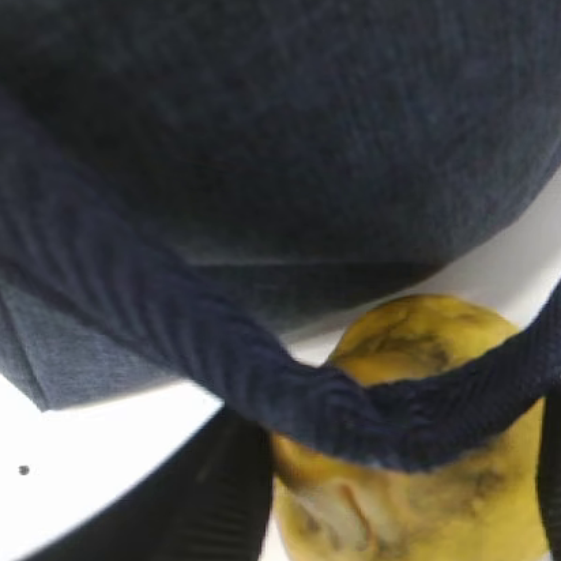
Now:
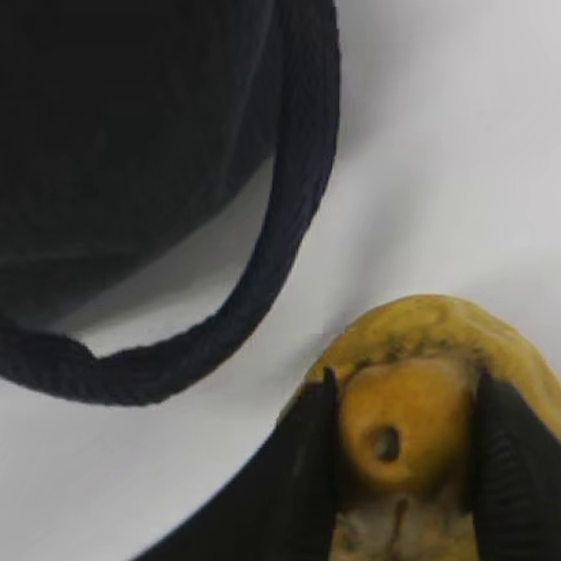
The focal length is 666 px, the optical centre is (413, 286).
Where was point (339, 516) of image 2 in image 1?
on the gripper
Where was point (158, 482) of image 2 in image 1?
hidden
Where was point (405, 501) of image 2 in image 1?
moved
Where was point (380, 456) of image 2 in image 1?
moved
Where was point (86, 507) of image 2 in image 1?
hidden
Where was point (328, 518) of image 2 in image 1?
on the gripper
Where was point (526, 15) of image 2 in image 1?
out of view
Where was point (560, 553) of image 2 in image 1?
on the gripper
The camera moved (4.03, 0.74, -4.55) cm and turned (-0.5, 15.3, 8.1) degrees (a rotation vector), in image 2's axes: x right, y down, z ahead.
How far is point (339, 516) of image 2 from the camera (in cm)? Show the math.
In image 1: it moves with the camera, so can't triangulate
Depth: about 10.8 cm
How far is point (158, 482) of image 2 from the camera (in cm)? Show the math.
In image 1: hidden, so can't triangulate
Depth: about 22.1 cm
